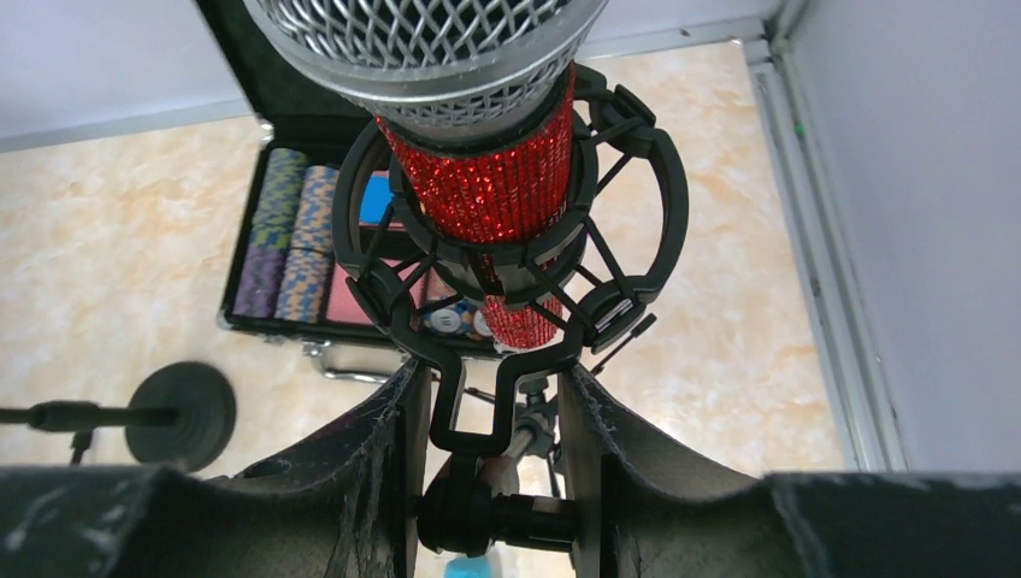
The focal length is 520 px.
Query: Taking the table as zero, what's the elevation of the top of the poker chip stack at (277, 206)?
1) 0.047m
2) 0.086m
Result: 1)
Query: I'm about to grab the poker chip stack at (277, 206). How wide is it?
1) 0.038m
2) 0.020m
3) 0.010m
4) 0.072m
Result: 1)
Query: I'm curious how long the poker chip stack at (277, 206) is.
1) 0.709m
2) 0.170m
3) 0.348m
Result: 2)
